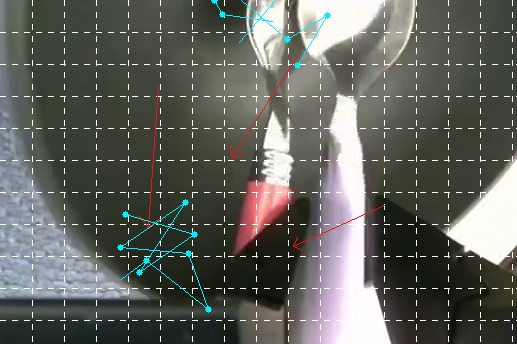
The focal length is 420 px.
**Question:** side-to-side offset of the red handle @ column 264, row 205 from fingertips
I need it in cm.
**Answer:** left 1.8 cm

